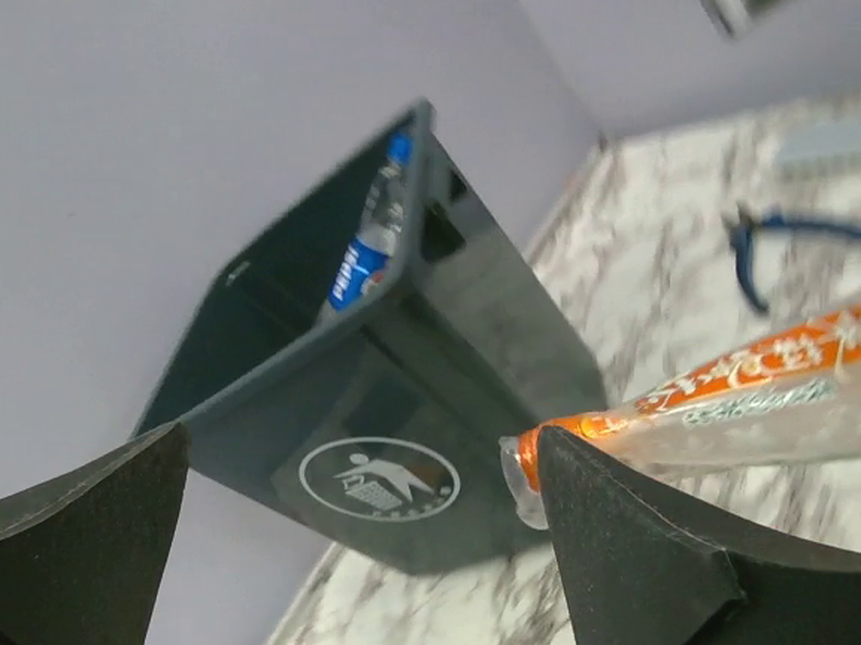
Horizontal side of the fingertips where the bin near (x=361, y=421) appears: left
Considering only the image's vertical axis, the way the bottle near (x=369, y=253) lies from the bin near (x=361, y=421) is up.
